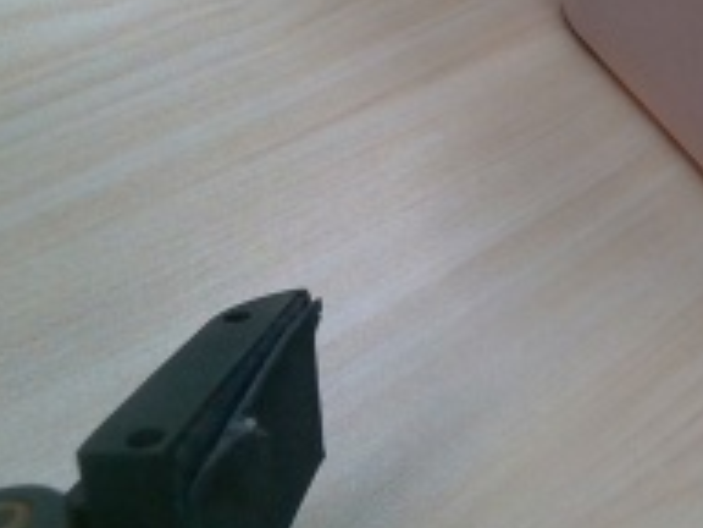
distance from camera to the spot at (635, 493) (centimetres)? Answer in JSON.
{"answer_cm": 17.3}

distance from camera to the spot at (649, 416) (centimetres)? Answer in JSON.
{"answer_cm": 18.3}

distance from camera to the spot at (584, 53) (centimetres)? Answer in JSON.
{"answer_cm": 23.8}

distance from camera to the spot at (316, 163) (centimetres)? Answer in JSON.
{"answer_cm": 20.3}

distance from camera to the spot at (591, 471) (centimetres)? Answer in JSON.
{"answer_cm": 17.5}

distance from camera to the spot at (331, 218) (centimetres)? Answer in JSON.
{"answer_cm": 19.6}

